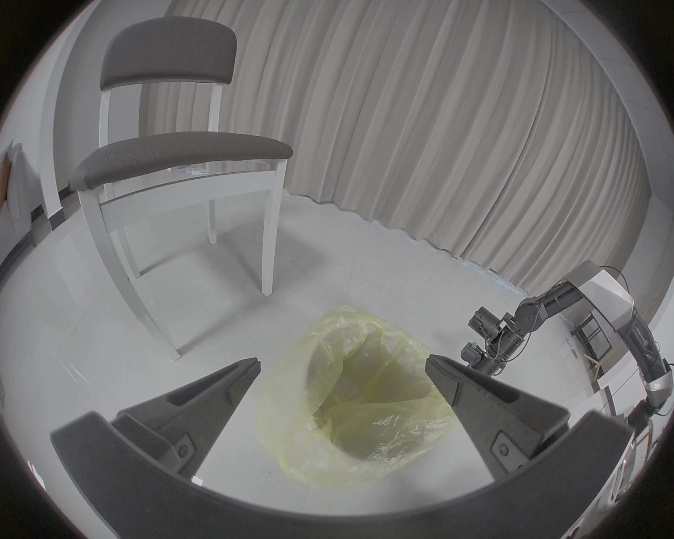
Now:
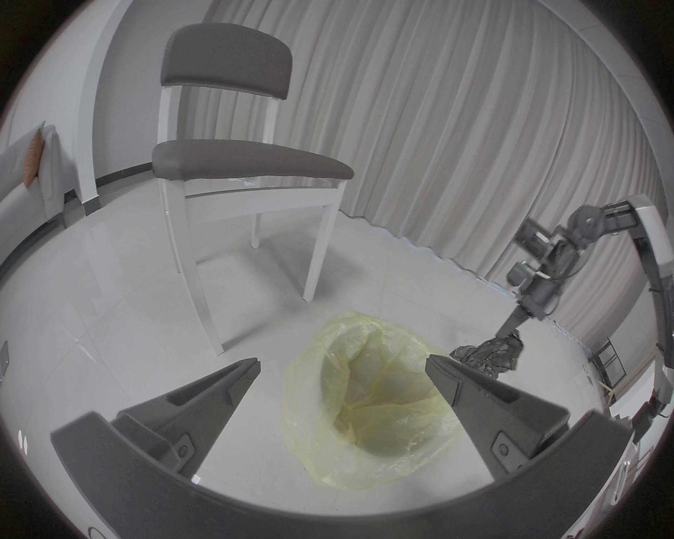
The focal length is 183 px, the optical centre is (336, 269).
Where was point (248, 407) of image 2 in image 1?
hidden
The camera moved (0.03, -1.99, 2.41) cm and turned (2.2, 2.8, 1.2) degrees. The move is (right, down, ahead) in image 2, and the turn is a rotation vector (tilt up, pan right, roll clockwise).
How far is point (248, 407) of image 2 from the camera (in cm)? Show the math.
In image 1: hidden, so can't triangulate
Estimated depth ≈ 35.4 cm
